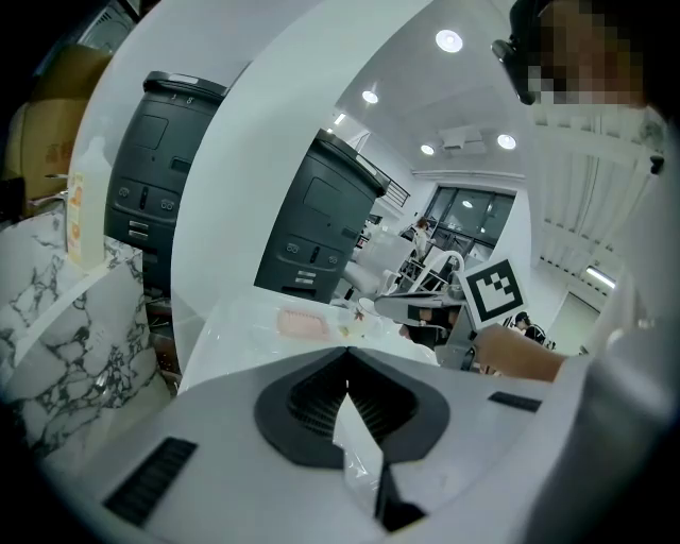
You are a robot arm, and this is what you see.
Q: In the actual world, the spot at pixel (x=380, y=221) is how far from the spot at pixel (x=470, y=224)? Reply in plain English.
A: Straight-line distance, the spot at pixel (x=380, y=221) to the spot at pixel (x=470, y=224): 3.67 m.
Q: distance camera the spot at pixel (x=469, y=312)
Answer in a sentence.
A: From the viewpoint of this photo, the spot at pixel (x=469, y=312) is 0.14 m away.
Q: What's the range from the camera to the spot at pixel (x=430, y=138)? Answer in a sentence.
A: Measured from the camera, the spot at pixel (x=430, y=138) is 4.14 m away.
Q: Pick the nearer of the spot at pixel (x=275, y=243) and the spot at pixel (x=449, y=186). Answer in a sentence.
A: Looking at the spot at pixel (x=275, y=243) and the spot at pixel (x=449, y=186), what sits nearer the lens is the spot at pixel (x=275, y=243).
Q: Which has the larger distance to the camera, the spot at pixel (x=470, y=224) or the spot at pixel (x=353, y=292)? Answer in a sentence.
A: Of the pair the spot at pixel (x=470, y=224) and the spot at pixel (x=353, y=292), the one farther out is the spot at pixel (x=470, y=224).
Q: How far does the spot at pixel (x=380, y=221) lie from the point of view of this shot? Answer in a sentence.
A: The camera is separated from the spot at pixel (x=380, y=221) by 7.01 m.
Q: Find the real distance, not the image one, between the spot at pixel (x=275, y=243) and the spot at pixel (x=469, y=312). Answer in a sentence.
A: Taking depth into account, the spot at pixel (x=275, y=243) and the spot at pixel (x=469, y=312) are 0.65 m apart.
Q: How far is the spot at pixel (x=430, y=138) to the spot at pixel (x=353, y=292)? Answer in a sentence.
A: A straight line from the spot at pixel (x=430, y=138) to the spot at pixel (x=353, y=292) would be 6.15 m long.
